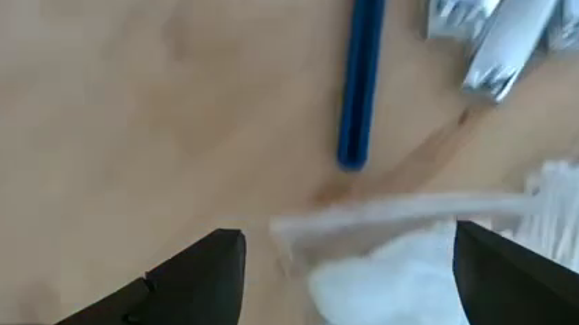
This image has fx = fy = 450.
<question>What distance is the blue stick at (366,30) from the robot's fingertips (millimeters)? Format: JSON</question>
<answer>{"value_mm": 74}</answer>
